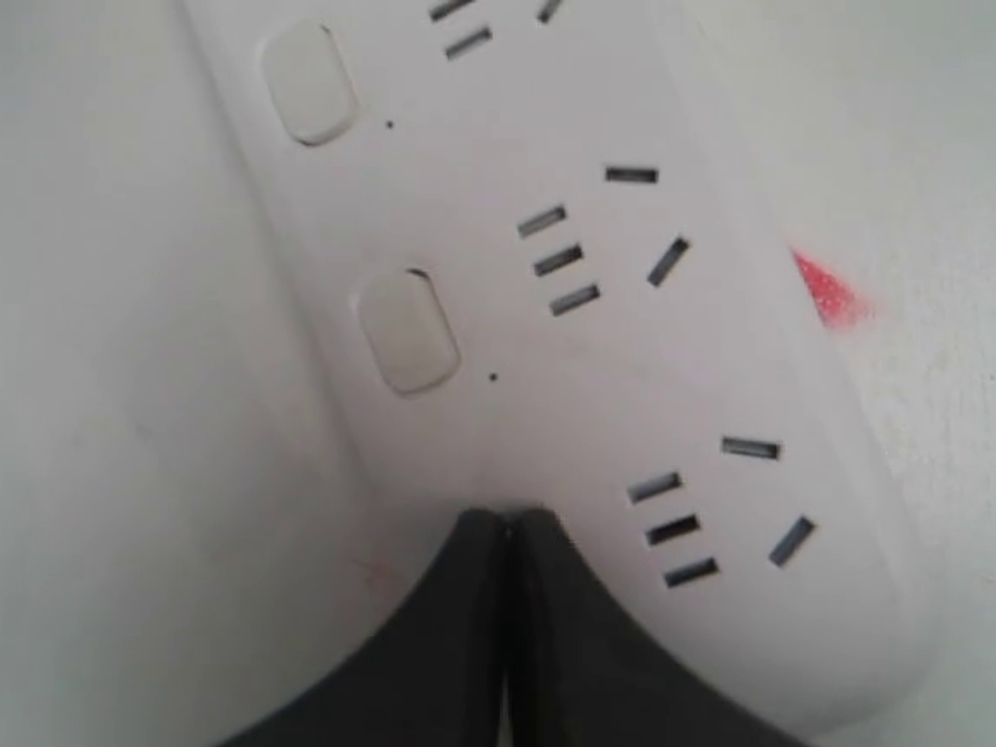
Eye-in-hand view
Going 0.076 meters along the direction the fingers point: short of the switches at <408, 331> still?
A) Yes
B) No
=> B
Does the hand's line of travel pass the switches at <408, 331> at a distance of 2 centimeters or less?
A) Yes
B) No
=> B
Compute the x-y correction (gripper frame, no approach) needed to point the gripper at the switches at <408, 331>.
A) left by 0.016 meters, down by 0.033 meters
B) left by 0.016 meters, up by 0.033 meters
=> B
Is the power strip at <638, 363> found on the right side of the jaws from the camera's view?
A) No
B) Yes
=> B
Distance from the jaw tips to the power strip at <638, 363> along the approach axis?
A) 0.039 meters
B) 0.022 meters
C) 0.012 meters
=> B
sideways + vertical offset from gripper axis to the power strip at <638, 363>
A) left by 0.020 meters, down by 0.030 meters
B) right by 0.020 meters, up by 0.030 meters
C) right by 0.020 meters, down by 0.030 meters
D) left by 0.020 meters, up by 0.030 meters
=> B
